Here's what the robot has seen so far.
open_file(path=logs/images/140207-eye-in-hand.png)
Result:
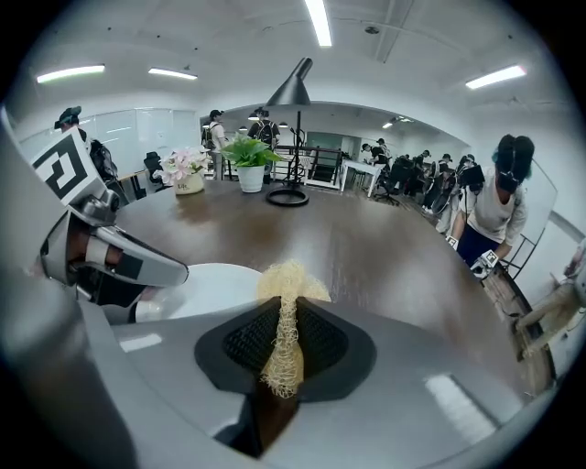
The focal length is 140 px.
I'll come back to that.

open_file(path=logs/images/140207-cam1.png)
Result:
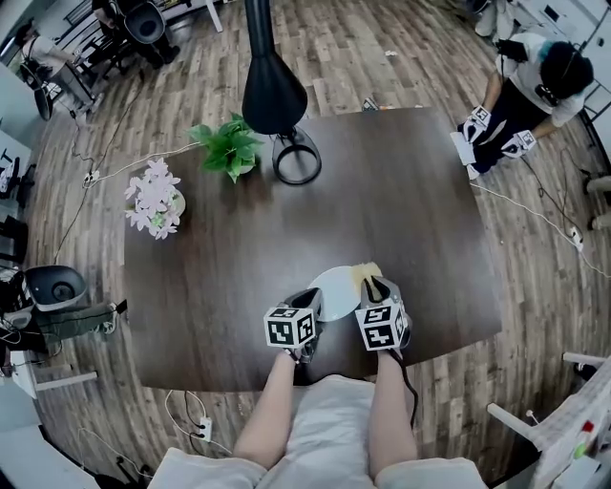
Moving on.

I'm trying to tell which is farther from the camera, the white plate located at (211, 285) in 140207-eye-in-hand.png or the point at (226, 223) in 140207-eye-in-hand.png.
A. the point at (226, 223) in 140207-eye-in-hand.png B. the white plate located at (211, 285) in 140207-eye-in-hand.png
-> A.
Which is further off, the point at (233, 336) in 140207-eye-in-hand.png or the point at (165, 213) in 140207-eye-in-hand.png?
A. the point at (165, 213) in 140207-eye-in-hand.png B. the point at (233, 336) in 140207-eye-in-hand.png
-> A.
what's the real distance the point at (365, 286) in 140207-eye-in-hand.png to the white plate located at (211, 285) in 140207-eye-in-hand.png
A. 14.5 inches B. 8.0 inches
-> B.
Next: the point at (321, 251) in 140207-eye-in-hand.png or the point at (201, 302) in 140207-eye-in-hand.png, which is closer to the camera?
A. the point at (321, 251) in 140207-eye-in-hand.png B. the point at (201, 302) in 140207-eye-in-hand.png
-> B.
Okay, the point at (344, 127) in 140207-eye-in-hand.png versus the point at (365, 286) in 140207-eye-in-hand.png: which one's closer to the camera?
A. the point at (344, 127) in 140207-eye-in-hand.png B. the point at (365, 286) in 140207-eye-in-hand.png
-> B.
